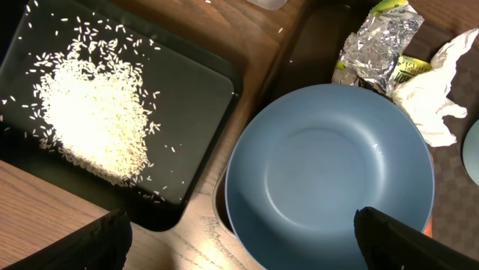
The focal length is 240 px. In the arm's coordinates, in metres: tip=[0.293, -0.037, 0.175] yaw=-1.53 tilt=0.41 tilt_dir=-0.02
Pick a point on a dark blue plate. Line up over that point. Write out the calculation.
Dark blue plate: at (331, 157)
Where the gripper would land: (236, 163)
Offset right in the picture: about 0.109 m
Offset up in the picture: about 0.002 m
Picture right, in the arm's axes = (cos(yaw), sin(yaw)) = (cos(-1.53), sin(-1.53)) = (0.041, -0.999)
Picture up, in the arm's axes = (-sin(yaw), cos(yaw)) = (0.999, 0.041)
Move = offset right * picture right + offset up * picture up = 0.109 * (0.041, -0.999) + 0.002 * (0.999, 0.041) = (0.006, -0.109) m
Goal = tip + move = (0.293, -0.037) + (0.006, -0.109) = (0.299, -0.146) m
Distance to move = sqrt(0.006^2 + (-0.109)^2) = 0.109 m
Lined up before the move (within 0.02 m)? 0.109 >= 0.02, so no
